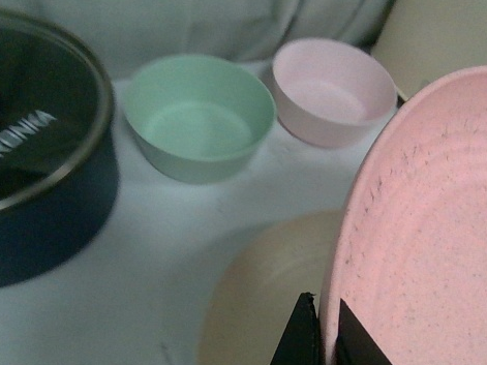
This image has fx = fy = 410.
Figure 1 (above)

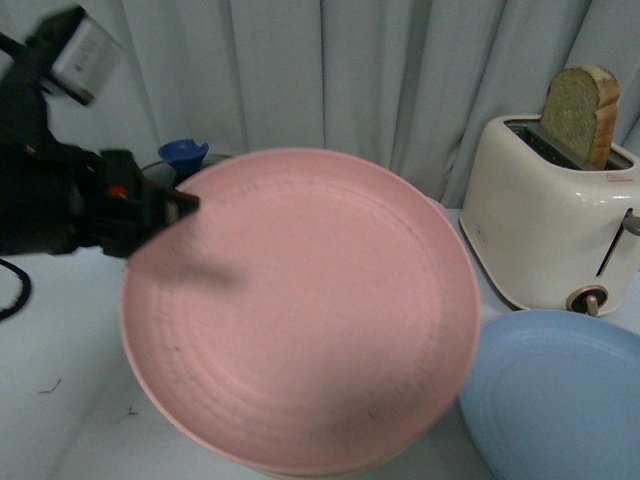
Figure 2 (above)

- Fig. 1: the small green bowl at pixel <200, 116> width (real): 117 mm
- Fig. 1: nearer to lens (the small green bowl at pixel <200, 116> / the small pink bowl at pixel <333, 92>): The small green bowl
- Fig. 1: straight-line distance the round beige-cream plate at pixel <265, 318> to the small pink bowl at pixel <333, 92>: 266 mm
